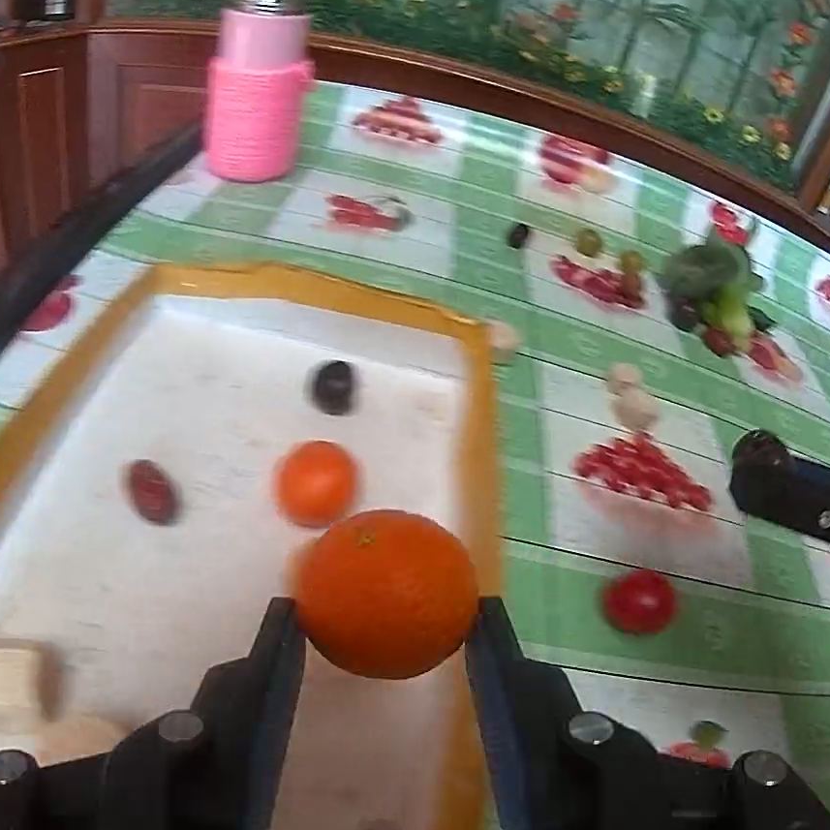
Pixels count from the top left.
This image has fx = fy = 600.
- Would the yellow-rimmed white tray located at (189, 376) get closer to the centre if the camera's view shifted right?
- no
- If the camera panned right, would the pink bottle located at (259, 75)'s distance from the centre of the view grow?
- yes
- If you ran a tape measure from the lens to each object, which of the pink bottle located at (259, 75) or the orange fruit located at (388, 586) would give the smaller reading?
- the orange fruit
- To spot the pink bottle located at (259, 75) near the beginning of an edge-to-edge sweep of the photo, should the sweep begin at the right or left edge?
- left
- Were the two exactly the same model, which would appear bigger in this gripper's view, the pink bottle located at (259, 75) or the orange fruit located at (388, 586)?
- the orange fruit
